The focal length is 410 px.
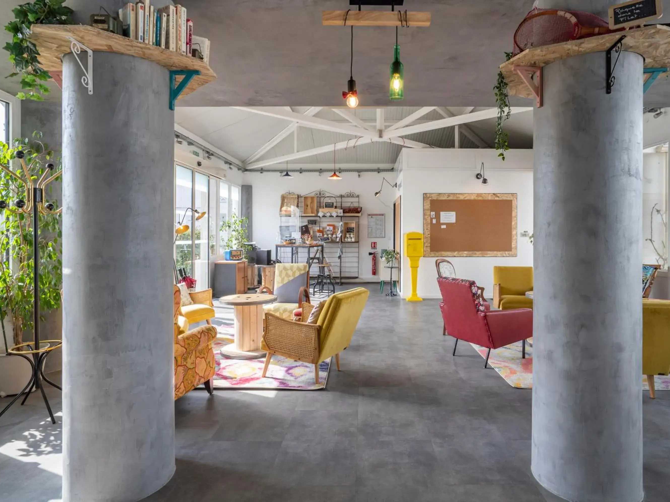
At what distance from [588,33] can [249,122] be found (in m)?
7.83

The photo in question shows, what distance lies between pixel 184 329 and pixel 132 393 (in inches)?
62.5

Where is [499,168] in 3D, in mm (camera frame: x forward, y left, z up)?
(9210, -3686, 1850)

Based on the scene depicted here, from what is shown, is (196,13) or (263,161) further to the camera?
(263,161)

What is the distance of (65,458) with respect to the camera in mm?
2041

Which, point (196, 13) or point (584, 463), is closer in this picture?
point (584, 463)

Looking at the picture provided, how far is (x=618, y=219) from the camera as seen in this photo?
2.13 m

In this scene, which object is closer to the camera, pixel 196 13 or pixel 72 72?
pixel 72 72

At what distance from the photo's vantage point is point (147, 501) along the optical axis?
2.11m

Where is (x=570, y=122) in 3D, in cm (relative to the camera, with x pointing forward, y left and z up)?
(218, -124, 68)

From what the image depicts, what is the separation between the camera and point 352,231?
39.7 ft

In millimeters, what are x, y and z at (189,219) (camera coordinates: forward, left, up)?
(7975, 2911, 628)

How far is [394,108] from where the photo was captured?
995 cm

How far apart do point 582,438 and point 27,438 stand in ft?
11.6

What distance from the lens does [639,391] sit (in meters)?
2.20

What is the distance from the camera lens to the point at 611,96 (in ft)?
6.97

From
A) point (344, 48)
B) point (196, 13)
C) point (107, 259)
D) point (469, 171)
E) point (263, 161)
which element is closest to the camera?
point (107, 259)

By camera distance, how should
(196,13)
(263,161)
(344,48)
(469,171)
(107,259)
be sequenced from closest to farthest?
(107,259), (196,13), (344,48), (469,171), (263,161)

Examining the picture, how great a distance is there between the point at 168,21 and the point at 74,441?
7.29ft

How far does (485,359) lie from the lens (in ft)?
15.6

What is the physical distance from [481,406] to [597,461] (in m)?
1.33

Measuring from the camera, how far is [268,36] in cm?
293

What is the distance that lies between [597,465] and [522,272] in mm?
4986
